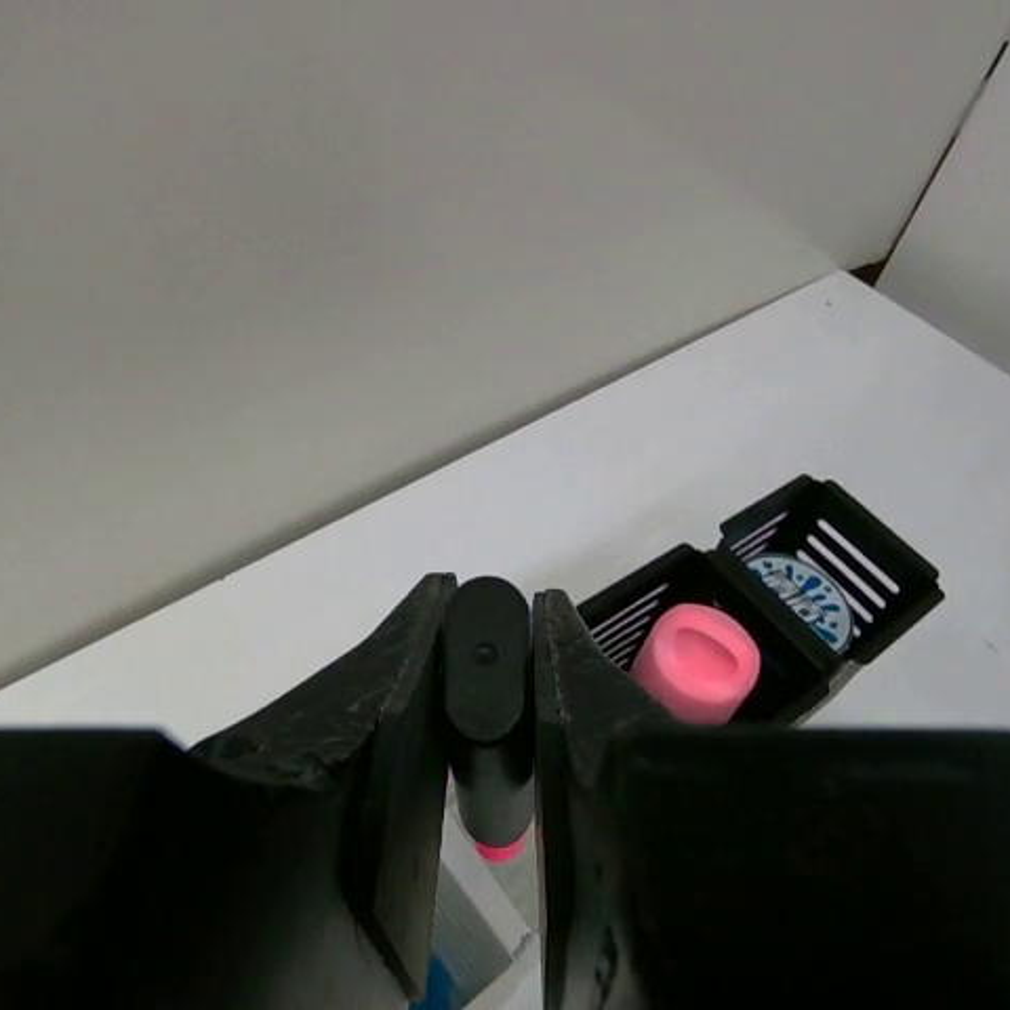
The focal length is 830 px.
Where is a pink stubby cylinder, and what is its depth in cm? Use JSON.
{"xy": [699, 659], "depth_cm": 29.9}
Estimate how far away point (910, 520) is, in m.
0.556
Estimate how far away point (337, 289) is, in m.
0.358
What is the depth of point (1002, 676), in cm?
48.0
